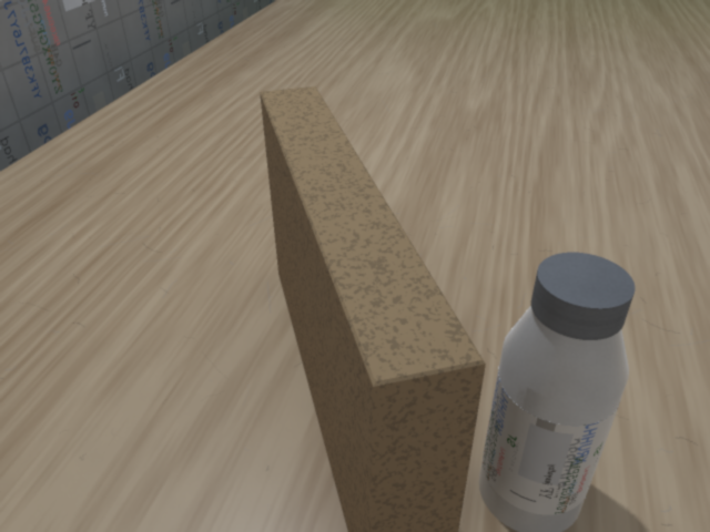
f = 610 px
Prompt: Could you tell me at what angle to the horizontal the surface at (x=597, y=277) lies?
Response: 0°

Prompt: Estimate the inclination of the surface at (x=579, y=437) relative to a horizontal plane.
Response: 90°

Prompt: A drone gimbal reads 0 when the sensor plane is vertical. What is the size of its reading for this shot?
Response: 36°

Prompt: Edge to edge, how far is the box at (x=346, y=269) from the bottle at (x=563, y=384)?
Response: 29 mm

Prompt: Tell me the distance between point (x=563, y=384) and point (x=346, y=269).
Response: 80 mm

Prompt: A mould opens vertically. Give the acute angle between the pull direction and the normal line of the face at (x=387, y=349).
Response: 0°

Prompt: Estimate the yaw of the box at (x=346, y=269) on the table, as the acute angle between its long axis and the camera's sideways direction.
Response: 75°

